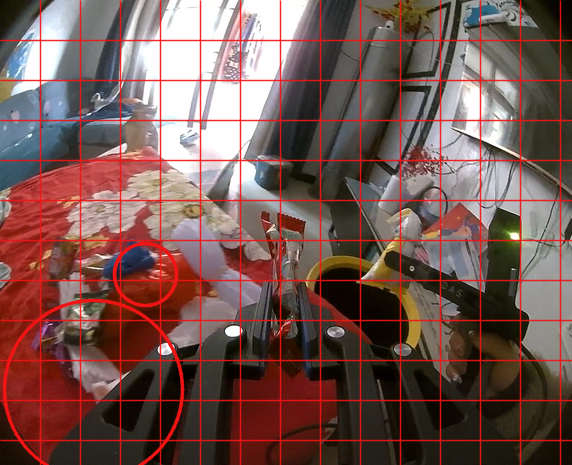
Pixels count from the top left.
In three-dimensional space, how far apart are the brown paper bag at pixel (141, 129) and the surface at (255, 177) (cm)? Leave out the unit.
129.6
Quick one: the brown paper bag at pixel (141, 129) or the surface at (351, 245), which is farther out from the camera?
surface at (351, 245)
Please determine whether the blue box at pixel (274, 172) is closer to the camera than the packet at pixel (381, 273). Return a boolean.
false
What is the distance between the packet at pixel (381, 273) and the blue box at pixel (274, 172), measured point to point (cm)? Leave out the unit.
172.6
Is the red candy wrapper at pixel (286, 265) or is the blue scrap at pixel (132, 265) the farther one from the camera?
blue scrap
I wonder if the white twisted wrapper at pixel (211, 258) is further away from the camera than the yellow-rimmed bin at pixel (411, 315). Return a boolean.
false
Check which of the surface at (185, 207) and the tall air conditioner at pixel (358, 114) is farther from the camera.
tall air conditioner at pixel (358, 114)
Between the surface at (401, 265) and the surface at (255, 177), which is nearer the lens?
surface at (401, 265)
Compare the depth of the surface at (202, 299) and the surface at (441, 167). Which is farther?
surface at (441, 167)
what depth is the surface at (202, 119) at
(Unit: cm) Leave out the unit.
215.7
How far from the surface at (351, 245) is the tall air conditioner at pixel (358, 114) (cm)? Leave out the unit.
118.8
